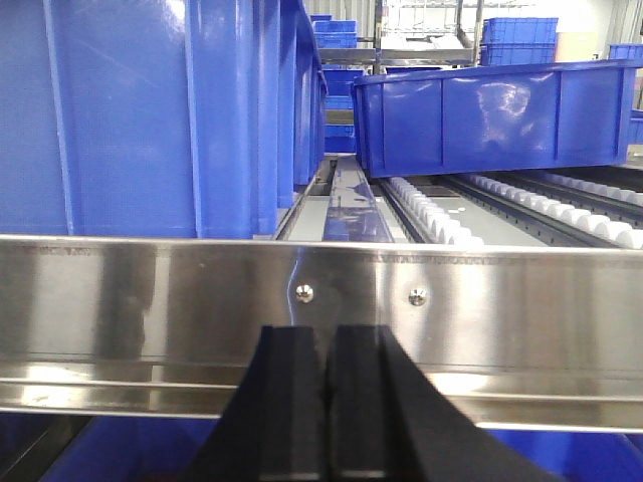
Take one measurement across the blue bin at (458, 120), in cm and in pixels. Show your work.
Actual size ≈ 45.7 cm
Edges: (357, 126), (630, 111)
Size in the image = √((630 − 357)² + (126 − 111)²) = 273 px
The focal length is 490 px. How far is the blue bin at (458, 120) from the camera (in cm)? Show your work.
Depth = focal length × actual size ÷ size in the image = 490 × 45.7 ÷ 273 = 82.0 cm
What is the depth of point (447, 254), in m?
0.24
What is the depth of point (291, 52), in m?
0.38
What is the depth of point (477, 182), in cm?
82.7
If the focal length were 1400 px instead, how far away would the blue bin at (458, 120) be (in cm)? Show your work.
Depth = focal length × actual size ÷ size in the image = 1400 × 45.7 ÷ 273 = 234.4 cm
